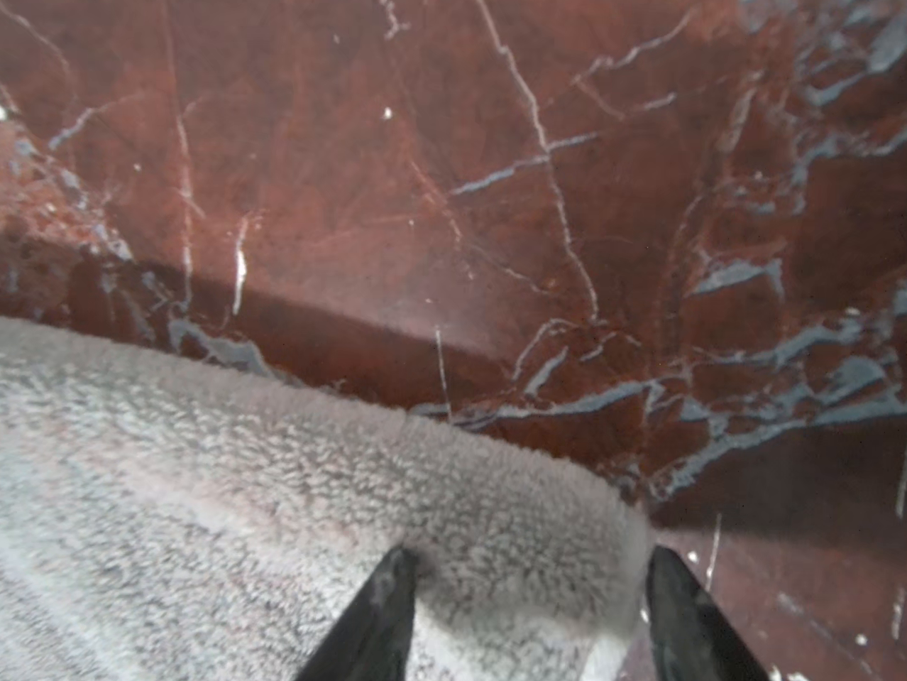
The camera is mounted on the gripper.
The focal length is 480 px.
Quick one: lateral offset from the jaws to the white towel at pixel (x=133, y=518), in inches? 3.5 inches to the left, roughly.
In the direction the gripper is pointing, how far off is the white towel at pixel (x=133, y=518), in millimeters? Around 17 millimeters to go.
